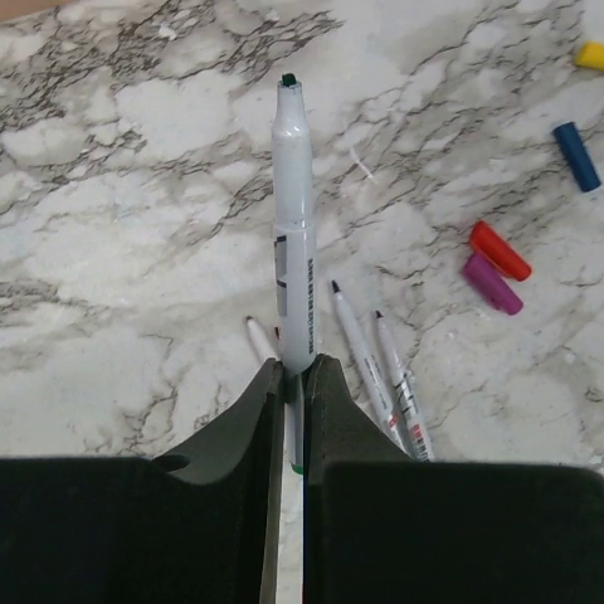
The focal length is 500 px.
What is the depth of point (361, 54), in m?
0.266
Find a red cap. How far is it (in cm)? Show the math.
Position in the image: (486, 242)
Opposite edges: (473, 229), (524, 279)
Apparent size = sqrt((524 - 473)^2 + (279 - 229)^2) = 71 px
Real size: about 4.1 cm
Distance from the camera = focal length * real size / apparent size = 500 * 4.1 / 71 = 28.9 cm
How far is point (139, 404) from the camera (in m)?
0.261
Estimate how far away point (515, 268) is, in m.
0.276
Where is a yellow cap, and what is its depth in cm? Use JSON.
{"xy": [594, 55], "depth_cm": 27.4}
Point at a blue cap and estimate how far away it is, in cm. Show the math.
Position in the image: (566, 132)
Opposite edges: (562, 124), (591, 189)
Apparent size = sqrt((591 - 562)^2 + (189 - 124)^2) = 71 px
Real size: about 4.0 cm
Distance from the camera = focal length * real size / apparent size = 500 * 4.0 / 71 = 28.2 cm
